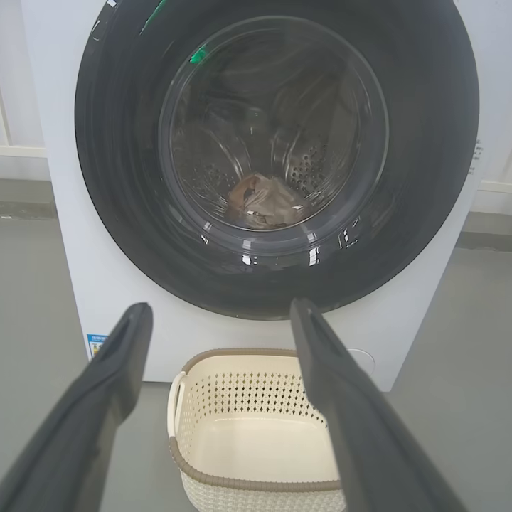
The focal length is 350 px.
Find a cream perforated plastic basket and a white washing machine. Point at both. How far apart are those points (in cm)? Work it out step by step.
Cream perforated plastic basket: pixel (249, 438), depth ≈ 57.7 cm
White washing machine: pixel (262, 123), depth ≈ 48.9 cm
Gap across the image ≈ 49.1 cm
Depth gap = 57.7 − 48.9 = 8.8 cm
Total distance = √(gap across the image² + depth gap²) = √(49.1² + 8.8²) = 49.9 cm
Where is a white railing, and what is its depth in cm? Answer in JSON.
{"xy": [15, 151], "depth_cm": 114.7}
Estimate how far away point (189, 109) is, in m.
0.453
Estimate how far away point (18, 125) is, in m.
1.136
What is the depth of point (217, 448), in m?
0.559
